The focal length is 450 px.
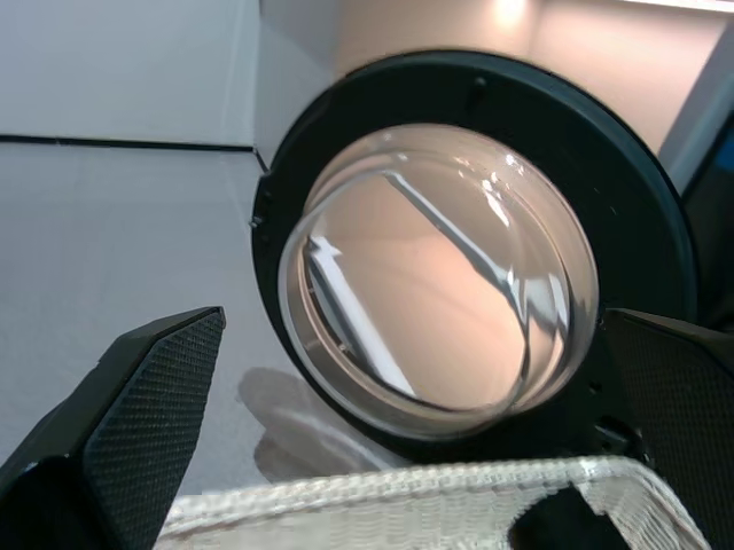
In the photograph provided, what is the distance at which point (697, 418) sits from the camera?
75 millimetres

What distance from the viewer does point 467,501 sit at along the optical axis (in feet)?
1.106

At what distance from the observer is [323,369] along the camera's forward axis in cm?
43.9

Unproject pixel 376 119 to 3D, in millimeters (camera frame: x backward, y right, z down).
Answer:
(-390, 10, -142)

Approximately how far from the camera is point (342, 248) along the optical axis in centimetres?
41.7

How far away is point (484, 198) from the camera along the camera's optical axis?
344mm

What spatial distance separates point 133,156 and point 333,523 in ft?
5.491

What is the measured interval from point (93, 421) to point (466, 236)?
0.323m

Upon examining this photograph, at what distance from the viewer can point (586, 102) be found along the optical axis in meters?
0.317

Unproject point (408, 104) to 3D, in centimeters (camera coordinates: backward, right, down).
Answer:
(-36.9, 3.6, -14.7)

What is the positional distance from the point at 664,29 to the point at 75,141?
71.69 inches

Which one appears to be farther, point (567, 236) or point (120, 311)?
point (120, 311)

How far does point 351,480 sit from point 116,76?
1.708 m

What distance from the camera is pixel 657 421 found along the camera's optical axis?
0.085 meters

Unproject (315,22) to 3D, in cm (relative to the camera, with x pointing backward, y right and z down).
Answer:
(-104.3, -11.6, -61.4)

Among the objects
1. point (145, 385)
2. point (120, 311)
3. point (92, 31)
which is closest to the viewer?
point (145, 385)

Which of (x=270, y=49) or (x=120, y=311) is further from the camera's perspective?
(x=270, y=49)

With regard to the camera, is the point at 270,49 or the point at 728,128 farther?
the point at 270,49

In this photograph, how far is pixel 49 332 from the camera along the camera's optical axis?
86.9 cm

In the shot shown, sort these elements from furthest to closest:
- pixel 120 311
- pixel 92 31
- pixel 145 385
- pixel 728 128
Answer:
pixel 92 31 > pixel 120 311 > pixel 728 128 > pixel 145 385

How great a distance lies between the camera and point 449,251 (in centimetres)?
36.9

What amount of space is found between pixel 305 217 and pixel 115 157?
1.512m

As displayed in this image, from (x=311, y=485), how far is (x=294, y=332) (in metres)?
0.179
